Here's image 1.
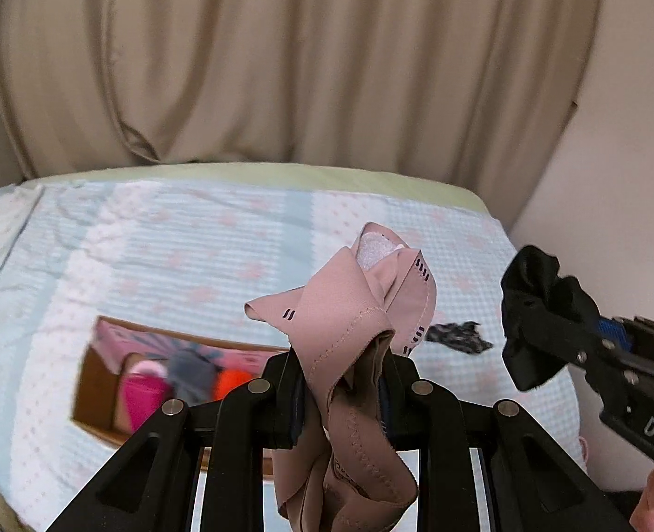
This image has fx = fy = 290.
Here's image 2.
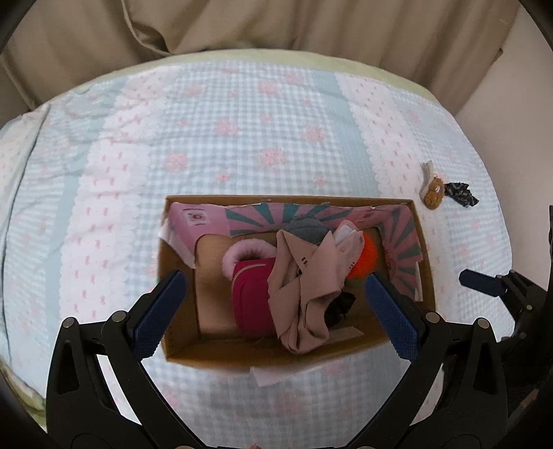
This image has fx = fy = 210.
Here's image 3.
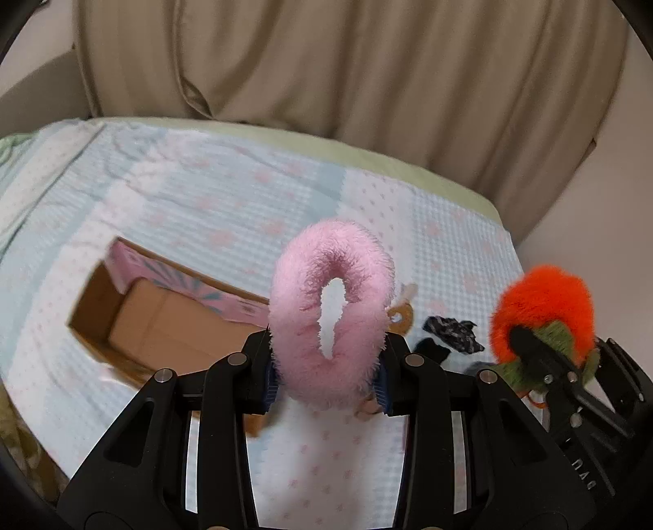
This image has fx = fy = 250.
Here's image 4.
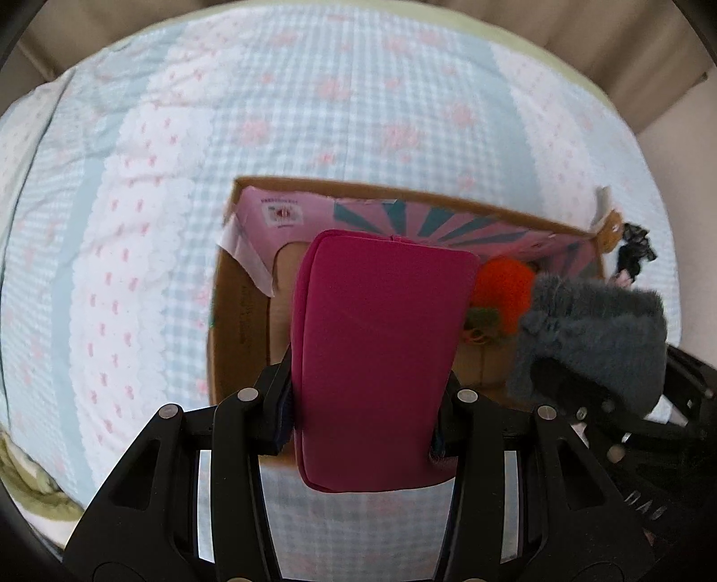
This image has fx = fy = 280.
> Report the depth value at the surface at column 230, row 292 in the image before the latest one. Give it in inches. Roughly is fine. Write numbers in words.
Twelve inches
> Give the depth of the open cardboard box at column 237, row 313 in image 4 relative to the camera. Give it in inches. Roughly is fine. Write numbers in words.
Seven inches
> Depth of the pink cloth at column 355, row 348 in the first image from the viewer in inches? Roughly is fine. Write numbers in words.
Three inches
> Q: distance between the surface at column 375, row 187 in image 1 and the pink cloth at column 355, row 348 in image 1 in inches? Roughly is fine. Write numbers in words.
Twenty-nine inches
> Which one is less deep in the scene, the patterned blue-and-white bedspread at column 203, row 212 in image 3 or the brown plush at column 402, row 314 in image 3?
The brown plush
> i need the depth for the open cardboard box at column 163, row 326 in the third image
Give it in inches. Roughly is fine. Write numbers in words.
Thirteen inches
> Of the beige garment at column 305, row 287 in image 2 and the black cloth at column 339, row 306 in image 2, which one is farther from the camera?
The black cloth
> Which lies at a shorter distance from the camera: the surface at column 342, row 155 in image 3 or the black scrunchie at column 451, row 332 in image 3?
The black scrunchie at column 451, row 332 in image 3
